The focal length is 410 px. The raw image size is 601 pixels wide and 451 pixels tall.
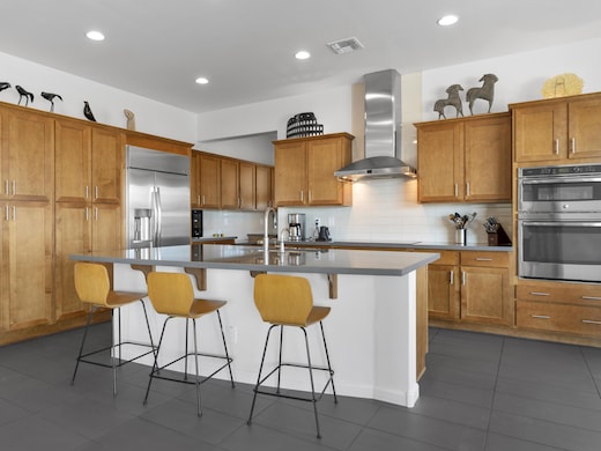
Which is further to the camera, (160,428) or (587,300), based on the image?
(587,300)

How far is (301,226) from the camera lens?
5.72 m

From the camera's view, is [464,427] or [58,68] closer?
[464,427]

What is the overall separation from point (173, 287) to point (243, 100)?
4.14 metres

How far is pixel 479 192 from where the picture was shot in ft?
14.7

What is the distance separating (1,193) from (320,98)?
391 centimetres

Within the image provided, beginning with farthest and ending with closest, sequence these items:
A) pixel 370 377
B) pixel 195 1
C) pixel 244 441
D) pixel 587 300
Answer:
pixel 587 300 > pixel 195 1 > pixel 370 377 > pixel 244 441

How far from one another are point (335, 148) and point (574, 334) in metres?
3.18

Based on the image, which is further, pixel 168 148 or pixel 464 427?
pixel 168 148

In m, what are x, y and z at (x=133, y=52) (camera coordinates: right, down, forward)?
(-1.75, -1.80, 4.20)

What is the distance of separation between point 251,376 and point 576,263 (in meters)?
3.17

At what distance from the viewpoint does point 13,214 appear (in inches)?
146

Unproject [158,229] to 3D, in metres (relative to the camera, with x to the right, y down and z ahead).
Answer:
(-1.81, 0.05, 5.11)

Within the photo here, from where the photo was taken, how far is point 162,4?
10.8ft

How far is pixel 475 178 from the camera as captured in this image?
177 inches

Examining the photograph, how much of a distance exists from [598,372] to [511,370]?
615 millimetres

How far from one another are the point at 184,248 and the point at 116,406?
153 cm

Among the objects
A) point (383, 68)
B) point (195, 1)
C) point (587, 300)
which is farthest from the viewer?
point (383, 68)

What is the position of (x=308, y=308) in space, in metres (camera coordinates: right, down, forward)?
(0.04, 0.45, 2.22)

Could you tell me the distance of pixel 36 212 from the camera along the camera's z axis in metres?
3.89

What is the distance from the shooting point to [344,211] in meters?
5.55

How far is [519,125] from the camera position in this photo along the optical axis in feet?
13.5

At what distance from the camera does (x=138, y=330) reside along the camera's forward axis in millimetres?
3302
